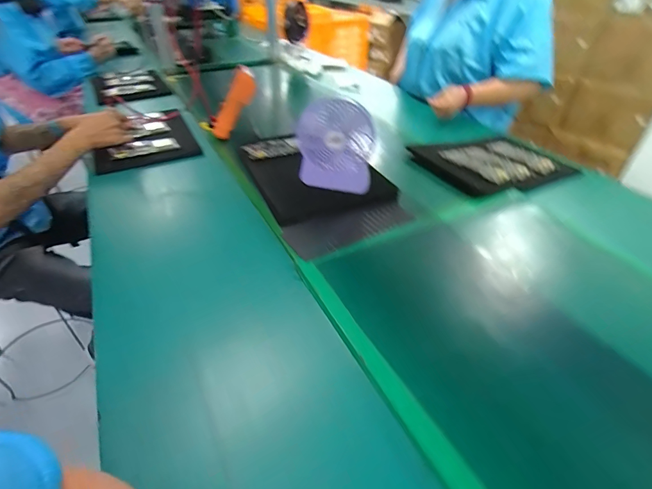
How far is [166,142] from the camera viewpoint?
892 millimetres

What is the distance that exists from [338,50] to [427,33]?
1197 millimetres

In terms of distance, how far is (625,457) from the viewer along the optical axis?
359 millimetres

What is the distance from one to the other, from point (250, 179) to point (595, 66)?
116.9 cm

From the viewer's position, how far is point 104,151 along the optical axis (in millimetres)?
855

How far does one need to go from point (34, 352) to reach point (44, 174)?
0.77 meters

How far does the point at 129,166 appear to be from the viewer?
2.682 ft

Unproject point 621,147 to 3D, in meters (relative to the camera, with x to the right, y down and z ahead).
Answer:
(0.952, -0.314, 1.188)

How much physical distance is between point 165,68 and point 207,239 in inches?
33.41

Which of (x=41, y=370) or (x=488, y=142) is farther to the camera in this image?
(x=41, y=370)

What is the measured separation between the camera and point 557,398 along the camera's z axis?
0.41m

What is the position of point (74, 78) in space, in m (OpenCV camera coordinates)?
(-0.873, -0.575, 1.243)

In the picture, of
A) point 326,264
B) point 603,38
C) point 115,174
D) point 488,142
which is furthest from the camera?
point 603,38

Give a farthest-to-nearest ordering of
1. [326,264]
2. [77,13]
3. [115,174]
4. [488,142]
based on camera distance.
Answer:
[77,13]
[488,142]
[115,174]
[326,264]

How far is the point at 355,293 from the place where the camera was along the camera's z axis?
0.54m

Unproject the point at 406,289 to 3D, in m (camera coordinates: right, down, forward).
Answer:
(0.117, 0.065, 0.526)

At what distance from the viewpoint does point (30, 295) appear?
0.82m

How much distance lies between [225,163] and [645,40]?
3.959 ft

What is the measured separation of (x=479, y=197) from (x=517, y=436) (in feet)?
1.55

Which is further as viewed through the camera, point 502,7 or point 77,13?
point 77,13

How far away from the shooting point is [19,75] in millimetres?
1141

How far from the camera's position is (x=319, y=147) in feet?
2.23
